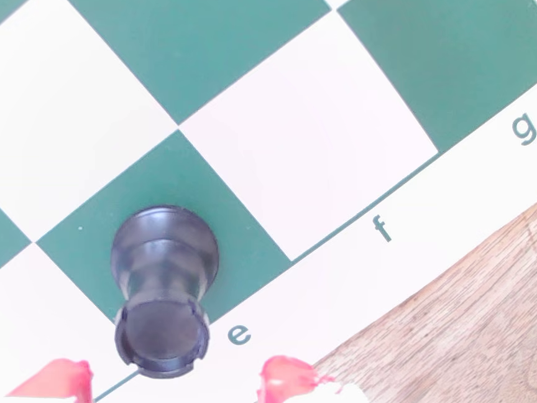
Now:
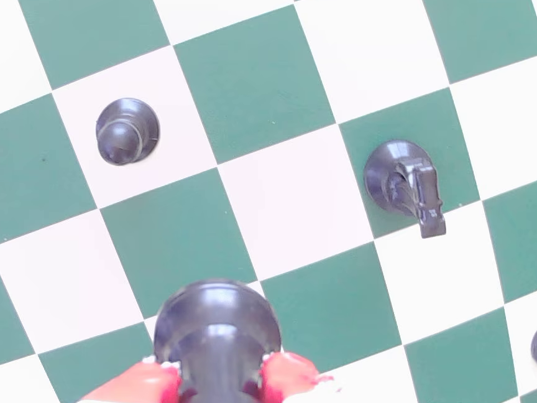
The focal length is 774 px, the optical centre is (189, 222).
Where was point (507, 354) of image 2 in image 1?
out of view
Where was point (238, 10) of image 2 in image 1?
out of view
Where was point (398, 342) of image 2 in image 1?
out of view
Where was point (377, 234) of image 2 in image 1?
out of view
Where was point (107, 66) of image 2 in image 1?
out of view
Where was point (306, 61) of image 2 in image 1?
out of view
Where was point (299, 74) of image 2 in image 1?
out of view
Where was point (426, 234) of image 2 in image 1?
out of view
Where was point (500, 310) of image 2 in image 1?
out of view
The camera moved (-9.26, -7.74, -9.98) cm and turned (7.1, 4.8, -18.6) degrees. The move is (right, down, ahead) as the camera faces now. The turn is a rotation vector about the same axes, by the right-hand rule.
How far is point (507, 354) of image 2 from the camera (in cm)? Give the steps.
Same point in image 1: out of view, so can't triangulate
Depth by eye ≈ 24.2 cm
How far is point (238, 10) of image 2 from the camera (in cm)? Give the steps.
Same point in image 1: out of view, so can't triangulate
Depth by eye ≈ 21.3 cm
